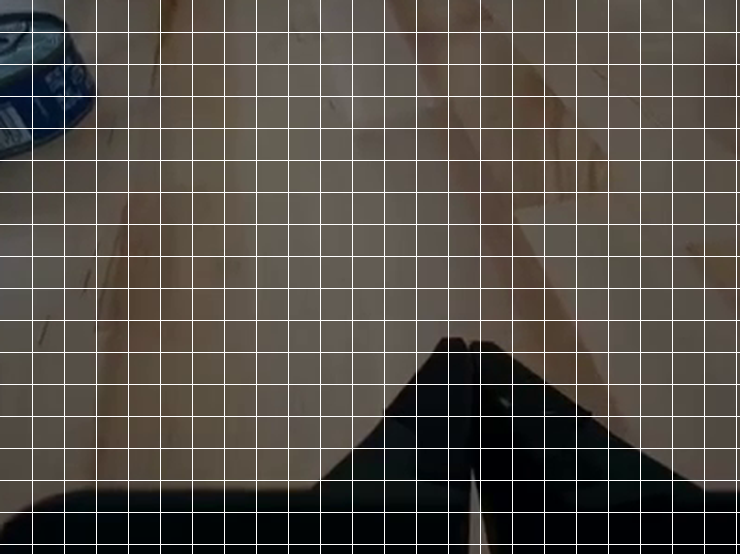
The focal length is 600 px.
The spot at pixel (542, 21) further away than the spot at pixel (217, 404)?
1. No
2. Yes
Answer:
2. Yes
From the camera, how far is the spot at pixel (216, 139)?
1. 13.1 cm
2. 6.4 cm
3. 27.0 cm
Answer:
3. 27.0 cm
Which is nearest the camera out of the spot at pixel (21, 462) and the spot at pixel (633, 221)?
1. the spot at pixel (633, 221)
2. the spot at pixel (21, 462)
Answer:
2. the spot at pixel (21, 462)
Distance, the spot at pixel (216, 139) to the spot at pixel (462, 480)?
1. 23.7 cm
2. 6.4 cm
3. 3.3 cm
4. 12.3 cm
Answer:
1. 23.7 cm
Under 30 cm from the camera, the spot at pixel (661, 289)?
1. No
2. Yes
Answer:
2. Yes
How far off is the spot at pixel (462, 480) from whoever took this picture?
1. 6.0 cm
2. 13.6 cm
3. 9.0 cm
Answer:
1. 6.0 cm
